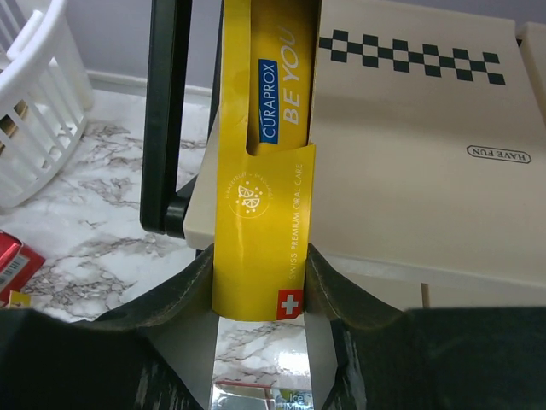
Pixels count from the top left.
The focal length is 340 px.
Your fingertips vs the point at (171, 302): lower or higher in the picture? Higher.
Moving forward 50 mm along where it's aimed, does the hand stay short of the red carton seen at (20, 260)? Yes.
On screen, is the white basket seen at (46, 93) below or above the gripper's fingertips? Above.
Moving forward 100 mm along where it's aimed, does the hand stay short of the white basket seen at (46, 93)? Yes.
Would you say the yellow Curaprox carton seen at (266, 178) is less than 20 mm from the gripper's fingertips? No.
